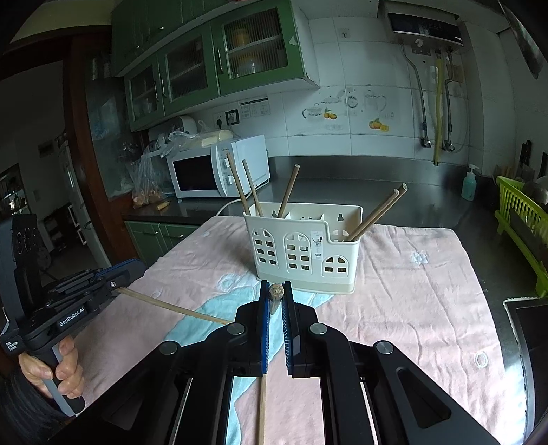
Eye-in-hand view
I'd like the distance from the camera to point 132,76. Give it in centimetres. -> ~86.2 cm
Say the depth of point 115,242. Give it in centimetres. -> ~107.6 cm
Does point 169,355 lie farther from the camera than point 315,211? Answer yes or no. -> no
